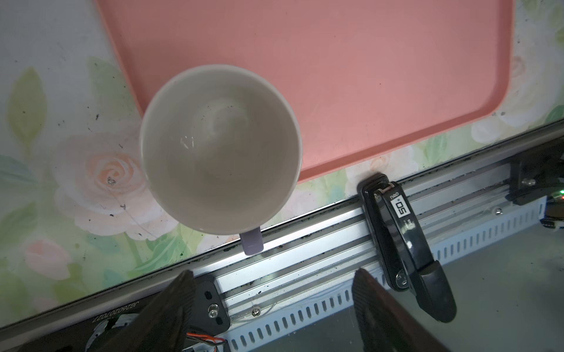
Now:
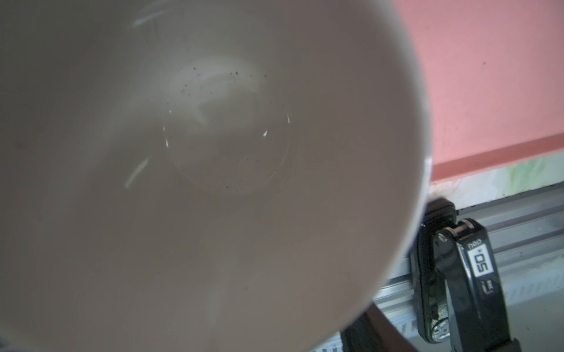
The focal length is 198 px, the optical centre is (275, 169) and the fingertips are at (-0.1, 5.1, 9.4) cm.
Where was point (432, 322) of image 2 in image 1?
[397, 273]
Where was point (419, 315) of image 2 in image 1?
[384, 268]
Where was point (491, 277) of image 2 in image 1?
[409, 217]
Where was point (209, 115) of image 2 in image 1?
[217, 130]
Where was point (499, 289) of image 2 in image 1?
[417, 225]
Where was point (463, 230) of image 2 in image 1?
[389, 189]
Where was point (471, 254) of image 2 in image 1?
[393, 202]
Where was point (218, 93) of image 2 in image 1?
[221, 118]
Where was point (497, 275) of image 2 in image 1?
[414, 216]
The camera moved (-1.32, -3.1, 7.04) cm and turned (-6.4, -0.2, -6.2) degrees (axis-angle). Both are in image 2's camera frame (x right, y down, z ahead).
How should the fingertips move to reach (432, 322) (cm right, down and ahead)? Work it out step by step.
In image 1: (397, 273)
Lens distortion: small
Without the rotation = (397, 273) rotated by (6.4, 0.2, 6.2) degrees = (381, 258)
Shift in y = 258 - 322 = -64 px
Pixels from centre = 258 - 169 = 89 px
Depth = (focal length × move down - pixels from centre × move ahead) / shift = (198 × (-3.1) - 89 × 7.04) / (-64) = (-613.8 - 626.56) / (-64) = -1240.36 / (-64) = 19.4 cm
Right of the camera ≈ 15.5 cm
Down from the camera ≈ 14.0 cm
Offset = (right, down, depth) - fingertips = (15.5, 14.0, 19.4) - (-0.1, 5.1, 9.4) = (15.6, 8.9, 10.0) cm
Between the fingers? no
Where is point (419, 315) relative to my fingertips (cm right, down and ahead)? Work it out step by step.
In image 1: (384, 268)
Lens distortion: small
Without the rotation = (384, 268) rotated by (6.4, 0.2, 6.2) degrees = (370, 252)
Shift in y = 252 - 315 = -63 px
Pixels from centre = 252 - 169 = 83 px
Depth = (focal length × move down - pixels from centre × move ahead) / shift = (198 × (-3.1) - 83 × 7.04) / (-63) = (-613.8 - 584.32) / (-63) = -1198.12 / (-63) = 19.0 cm
Right of the camera ≈ 13.9 cm
Down from the camera ≈ 13.1 cm
Offset = (right, down, depth) - fingertips = (13.9, 13.1, 19.0) - (-0.1, 5.1, 9.4) = (14.0, 8.0, 9.6) cm
Between the fingers? no
